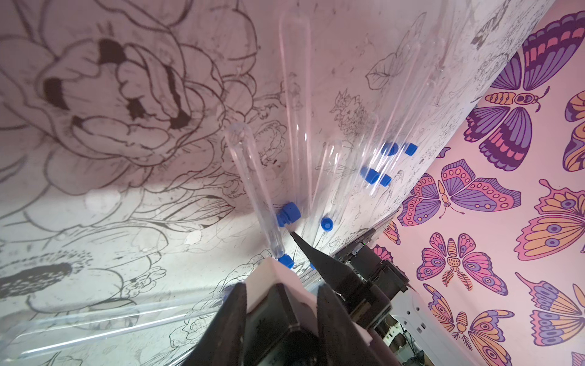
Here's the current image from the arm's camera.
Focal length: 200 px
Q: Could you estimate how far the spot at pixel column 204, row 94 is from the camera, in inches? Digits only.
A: 3.4
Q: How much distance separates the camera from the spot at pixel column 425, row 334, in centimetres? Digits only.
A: 35.6
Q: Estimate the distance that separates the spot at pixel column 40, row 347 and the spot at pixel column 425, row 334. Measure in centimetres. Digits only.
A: 48.1
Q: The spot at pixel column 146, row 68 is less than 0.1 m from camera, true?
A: yes
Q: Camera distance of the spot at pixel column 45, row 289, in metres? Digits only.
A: 0.090
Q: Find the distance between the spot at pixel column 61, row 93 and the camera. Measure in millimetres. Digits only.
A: 60
